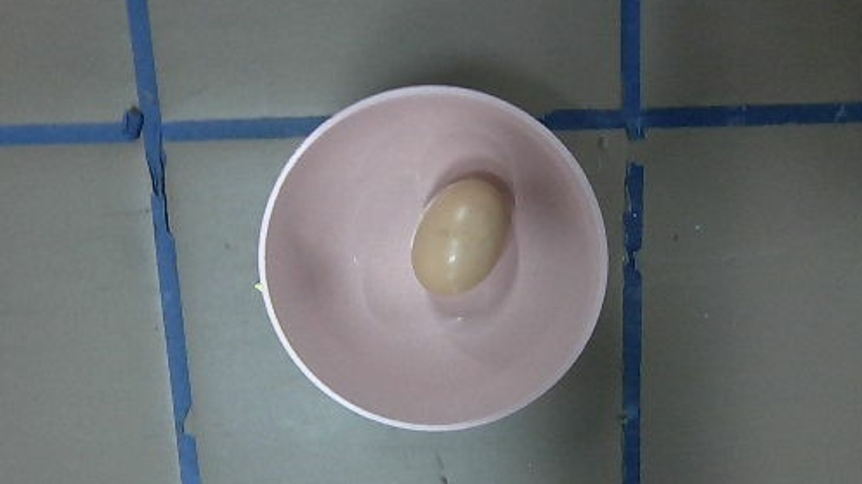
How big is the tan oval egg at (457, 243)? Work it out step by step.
True size ≈ 5.8 cm
Endpoints: (433, 292), (488, 182)
Size in the image = √((488 - 433)² + (292 - 182)²) = 123 px
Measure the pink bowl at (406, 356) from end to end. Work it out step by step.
True size ≈ 14.9 cm
Endpoints: (259, 258), (606, 258)
Size in the image = 606 - 259 = 347 px
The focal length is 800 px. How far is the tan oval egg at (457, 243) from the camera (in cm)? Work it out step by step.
Depth = focal length × true size / size in the image = 800 × 5.8 / 123 = 37.7 cm
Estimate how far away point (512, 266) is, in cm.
40.7
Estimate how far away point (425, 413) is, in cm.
36.4
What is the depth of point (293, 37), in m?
0.390
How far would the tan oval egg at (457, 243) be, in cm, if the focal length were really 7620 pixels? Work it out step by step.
Depth = focal length × true size / size in the image = 7620 × 5.8 / 123 = 359.3 cm
